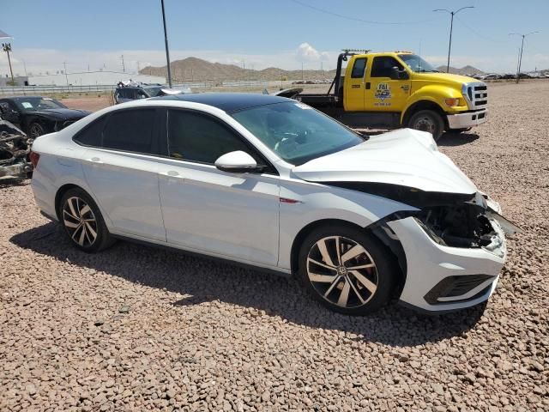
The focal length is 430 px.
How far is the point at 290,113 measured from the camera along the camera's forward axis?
4145 millimetres

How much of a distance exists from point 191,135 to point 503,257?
104 inches

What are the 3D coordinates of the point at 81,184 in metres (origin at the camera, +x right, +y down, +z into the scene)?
(-1.94, -0.22, 4.28)

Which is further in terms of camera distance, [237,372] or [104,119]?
[104,119]

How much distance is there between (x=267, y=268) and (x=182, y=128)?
1.46m

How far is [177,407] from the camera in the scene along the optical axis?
2471mm

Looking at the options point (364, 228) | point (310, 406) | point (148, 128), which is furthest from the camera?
point (148, 128)

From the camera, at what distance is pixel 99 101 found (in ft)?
114

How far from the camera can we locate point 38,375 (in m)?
2.80

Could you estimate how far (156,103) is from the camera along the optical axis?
4027 millimetres

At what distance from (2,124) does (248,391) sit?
8.25 meters

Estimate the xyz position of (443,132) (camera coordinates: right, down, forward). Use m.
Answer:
(4.37, -1.90, 11.06)

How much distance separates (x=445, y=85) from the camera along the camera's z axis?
10.2 meters

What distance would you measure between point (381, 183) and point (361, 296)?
841 mm

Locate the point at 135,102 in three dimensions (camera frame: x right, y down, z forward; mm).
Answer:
(-1361, -1015, 4188)

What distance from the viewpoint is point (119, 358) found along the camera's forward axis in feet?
9.56

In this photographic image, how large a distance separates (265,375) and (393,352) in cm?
86

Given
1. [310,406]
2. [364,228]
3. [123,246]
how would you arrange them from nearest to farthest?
[310,406], [364,228], [123,246]

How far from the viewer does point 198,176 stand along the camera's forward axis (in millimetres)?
3562

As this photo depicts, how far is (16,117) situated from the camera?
456 inches

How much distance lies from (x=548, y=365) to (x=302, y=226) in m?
1.78

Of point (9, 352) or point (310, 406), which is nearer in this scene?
point (310, 406)

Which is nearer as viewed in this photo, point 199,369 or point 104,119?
point 199,369
